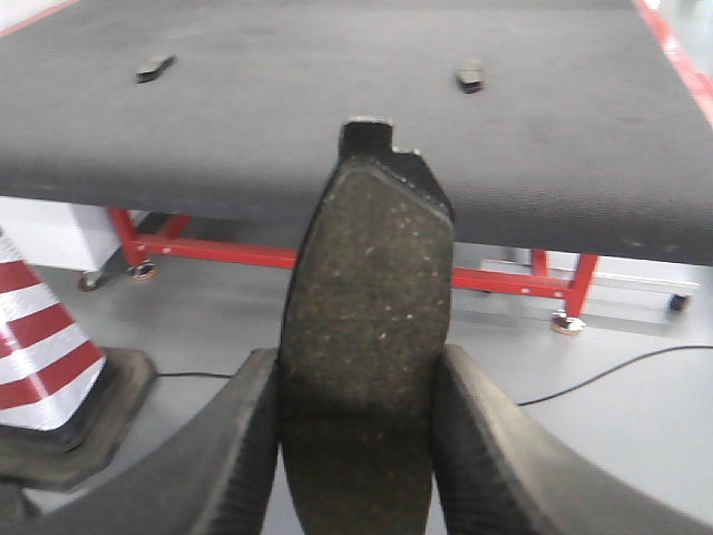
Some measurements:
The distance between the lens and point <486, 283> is 1.654 metres.
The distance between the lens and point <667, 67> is 0.858 metres.
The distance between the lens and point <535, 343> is 1.633 metres.
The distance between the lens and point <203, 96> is 0.823 metres.
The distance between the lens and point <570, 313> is 1.644 metres.
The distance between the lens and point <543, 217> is 0.600 metres.
